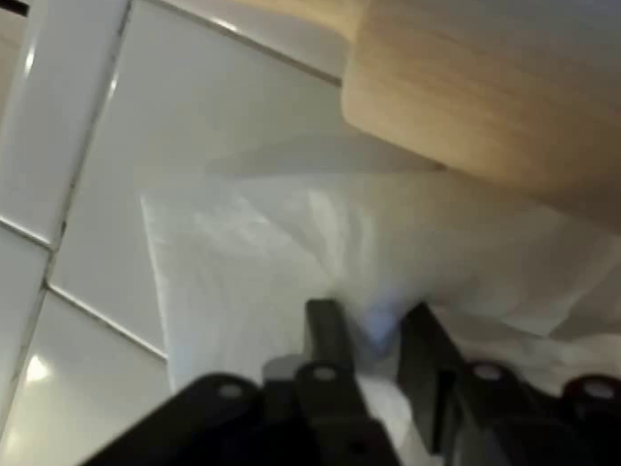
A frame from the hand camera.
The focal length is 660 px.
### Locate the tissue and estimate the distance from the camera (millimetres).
(240, 276), 190 millimeters

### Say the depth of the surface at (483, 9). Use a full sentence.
In camera coordinates, the surface at (483, 9) has a depth of 129 millimeters.

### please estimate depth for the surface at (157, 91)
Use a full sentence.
The camera sees the surface at (157, 91) at a depth of 212 millimeters.

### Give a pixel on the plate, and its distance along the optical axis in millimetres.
This image doesn't seem to have a plate in it.

